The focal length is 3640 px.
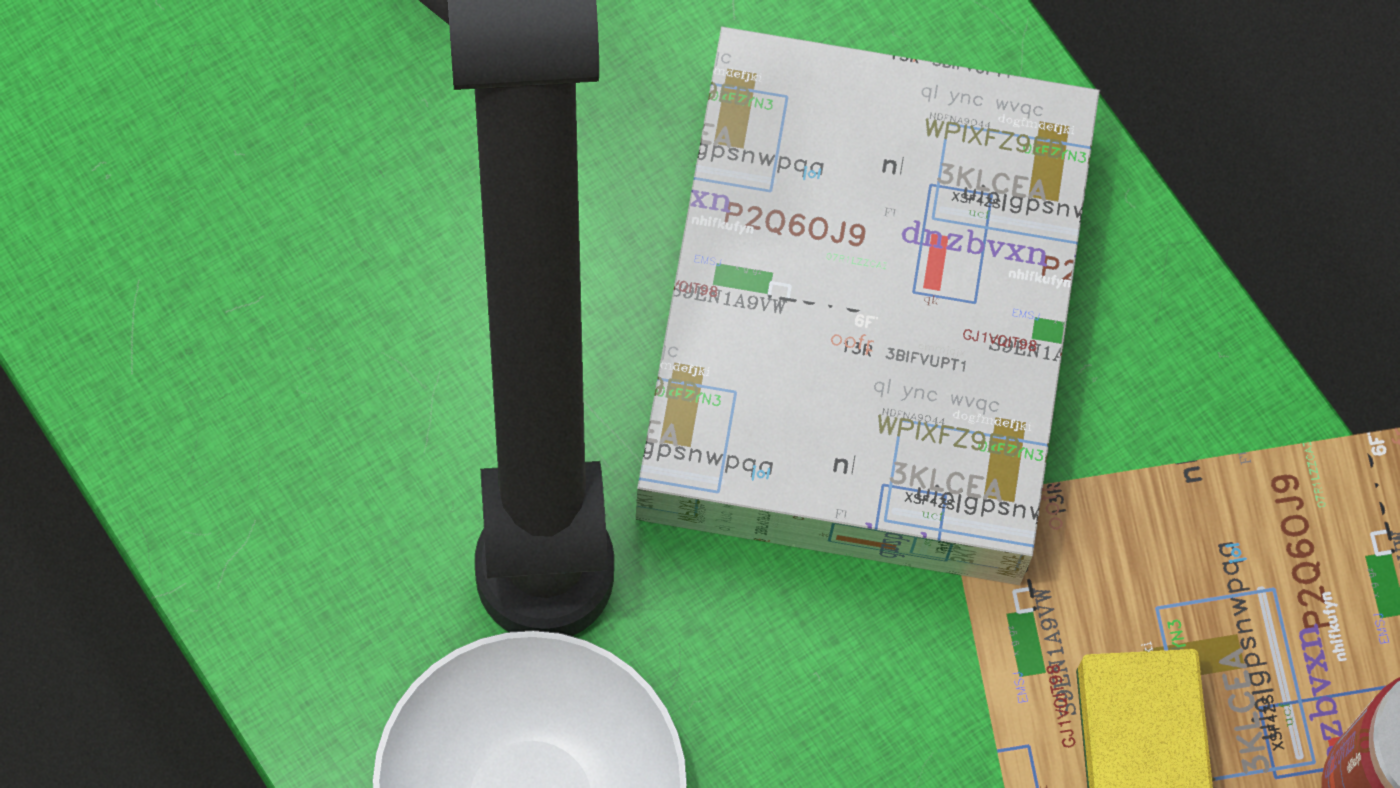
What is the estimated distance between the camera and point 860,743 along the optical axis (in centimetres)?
189.1

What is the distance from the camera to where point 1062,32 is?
8.943 ft

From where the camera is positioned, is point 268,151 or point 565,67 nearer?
point 565,67

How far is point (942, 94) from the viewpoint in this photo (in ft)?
6.393

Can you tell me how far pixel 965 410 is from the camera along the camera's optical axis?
1892 millimetres

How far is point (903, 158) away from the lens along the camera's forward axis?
1.936 m

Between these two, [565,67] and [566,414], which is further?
[566,414]

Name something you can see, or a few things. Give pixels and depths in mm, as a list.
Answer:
- box [869, 307]: 1908 mm

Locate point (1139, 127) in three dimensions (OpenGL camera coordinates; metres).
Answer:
(0.326, 0.198, -2.703)

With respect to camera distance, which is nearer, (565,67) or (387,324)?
(565,67)

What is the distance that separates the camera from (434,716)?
1865 millimetres

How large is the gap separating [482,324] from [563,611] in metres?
0.178

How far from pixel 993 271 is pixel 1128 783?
277 mm

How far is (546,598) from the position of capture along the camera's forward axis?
1.874 meters

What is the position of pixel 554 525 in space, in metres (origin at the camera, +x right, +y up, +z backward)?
(-0.071, -0.064, -1.782)

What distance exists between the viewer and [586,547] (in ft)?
5.884

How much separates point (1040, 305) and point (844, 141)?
0.137m

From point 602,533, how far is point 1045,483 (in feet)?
0.909
